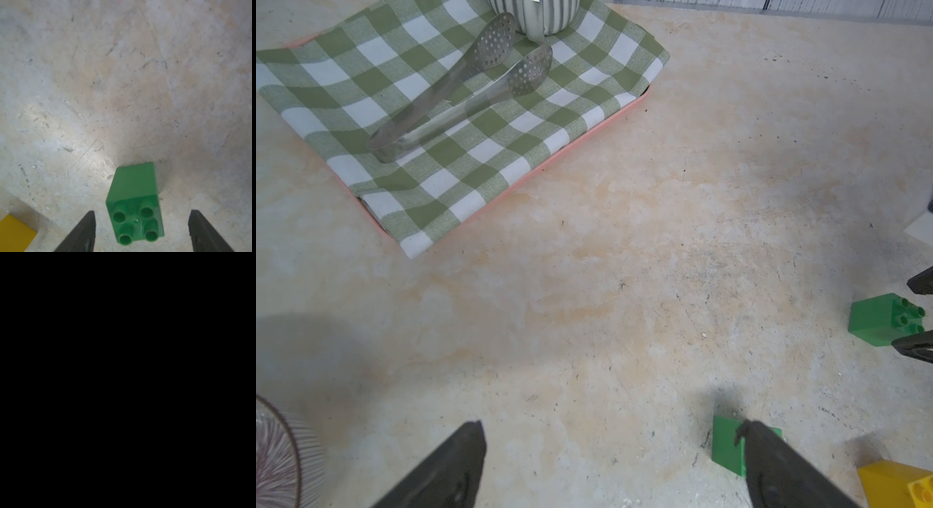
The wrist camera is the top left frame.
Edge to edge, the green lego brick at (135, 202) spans 3.1 cm.
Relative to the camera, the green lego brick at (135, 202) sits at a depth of 8.5 cm.
